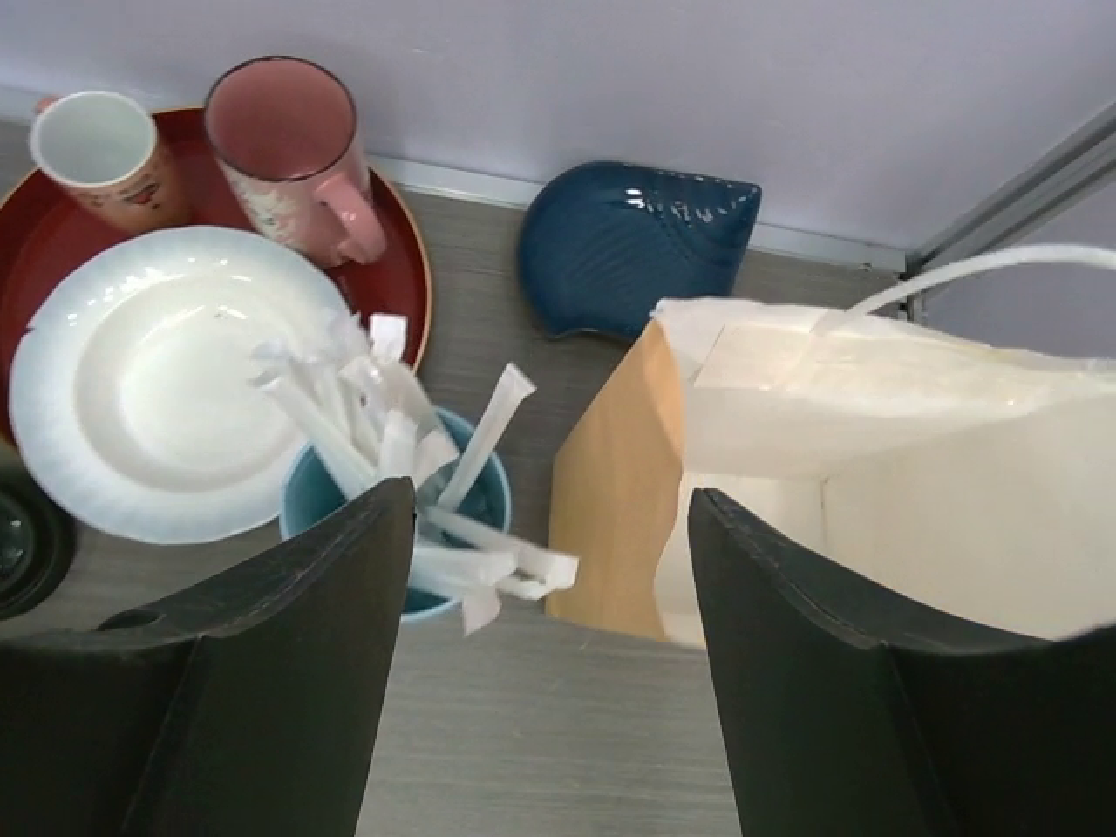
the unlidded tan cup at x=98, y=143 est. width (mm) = 68
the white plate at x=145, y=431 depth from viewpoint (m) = 0.439
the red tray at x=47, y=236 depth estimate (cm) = 47.9
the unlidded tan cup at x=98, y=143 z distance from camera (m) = 0.425
